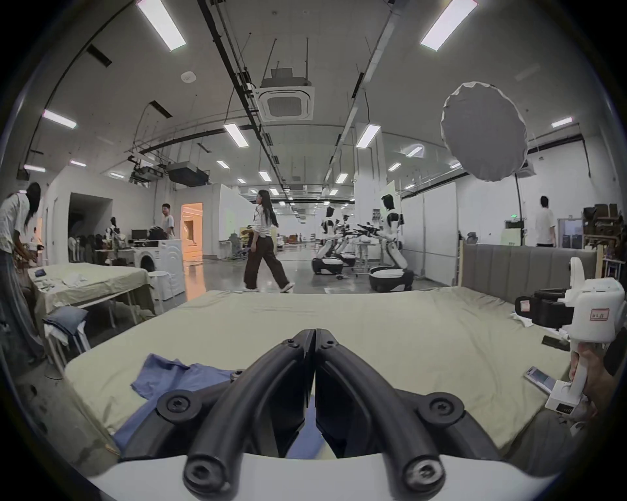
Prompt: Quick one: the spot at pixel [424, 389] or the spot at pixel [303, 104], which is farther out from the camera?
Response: the spot at pixel [303, 104]

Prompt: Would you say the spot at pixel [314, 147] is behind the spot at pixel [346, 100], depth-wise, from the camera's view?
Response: yes

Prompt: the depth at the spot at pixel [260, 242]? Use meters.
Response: about 2.71m

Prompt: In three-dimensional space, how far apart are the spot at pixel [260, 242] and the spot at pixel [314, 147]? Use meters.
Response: about 6.73m

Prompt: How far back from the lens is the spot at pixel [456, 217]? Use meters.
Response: about 2.38m

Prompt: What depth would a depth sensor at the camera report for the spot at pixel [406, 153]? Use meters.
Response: about 7.42m

